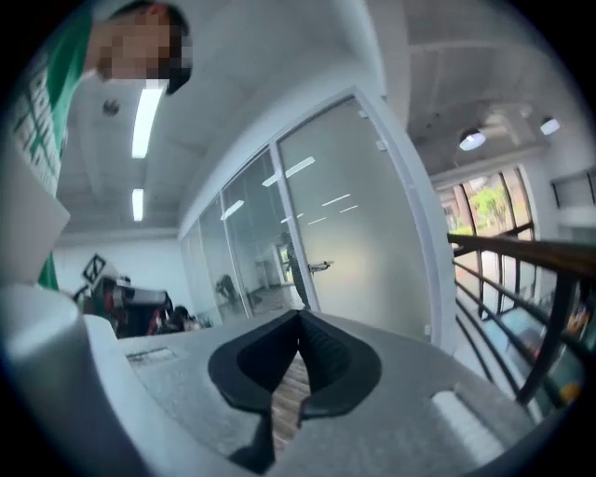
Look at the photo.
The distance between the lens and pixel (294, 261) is 125 cm.
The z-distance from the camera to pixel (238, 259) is 172 cm.
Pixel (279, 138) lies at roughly 123 cm from the camera.
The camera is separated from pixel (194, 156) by 225 cm.
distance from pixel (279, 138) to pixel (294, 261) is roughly 123 cm
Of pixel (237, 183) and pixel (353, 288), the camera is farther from pixel (237, 183).
